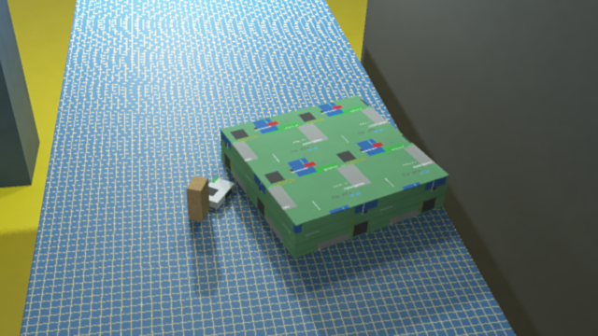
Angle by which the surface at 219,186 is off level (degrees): 0 deg
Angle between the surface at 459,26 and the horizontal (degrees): 90 deg
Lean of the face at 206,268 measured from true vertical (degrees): 90 deg
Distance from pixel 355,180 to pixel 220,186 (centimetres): 20.3 cm
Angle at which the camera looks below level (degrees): 37 deg
